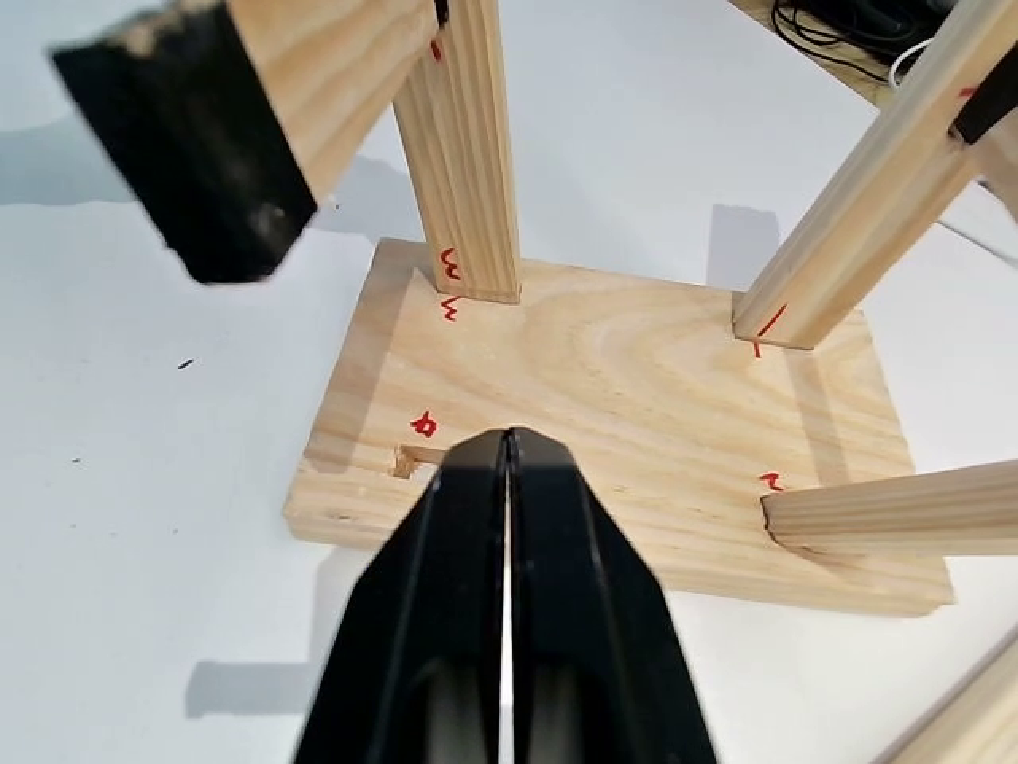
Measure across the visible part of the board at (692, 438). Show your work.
Physical span: about 23.1 cm
Edges: (328, 387), (914, 470)
Apparent span = sqrt((914 - 328)^2 + (470 - 387)^2) = 592 px
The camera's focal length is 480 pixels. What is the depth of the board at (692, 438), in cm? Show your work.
Distance = focal length * physical span / apparent span = 480 * 23.1 / 592 = 18.7 cm
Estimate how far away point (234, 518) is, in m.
0.18
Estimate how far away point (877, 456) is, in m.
0.19
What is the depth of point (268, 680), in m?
0.16
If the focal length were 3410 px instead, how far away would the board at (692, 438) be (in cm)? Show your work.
Distance = focal length * physical span / apparent span = 3410 * 23.1 / 592 = 133.1 cm
